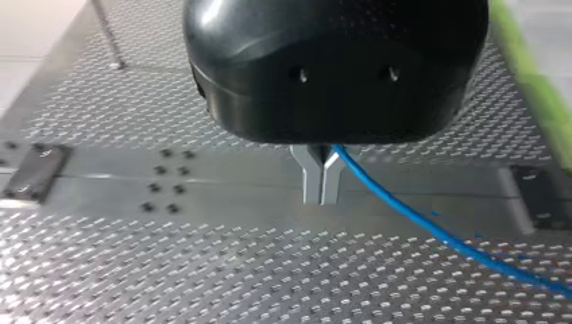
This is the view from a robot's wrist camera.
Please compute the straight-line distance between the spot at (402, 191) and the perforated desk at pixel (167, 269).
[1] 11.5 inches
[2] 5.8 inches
[1]
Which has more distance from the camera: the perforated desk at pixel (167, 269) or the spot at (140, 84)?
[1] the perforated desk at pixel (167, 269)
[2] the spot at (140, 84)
[2]
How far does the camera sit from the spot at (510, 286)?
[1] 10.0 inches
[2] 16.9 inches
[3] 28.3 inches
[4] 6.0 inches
[2]
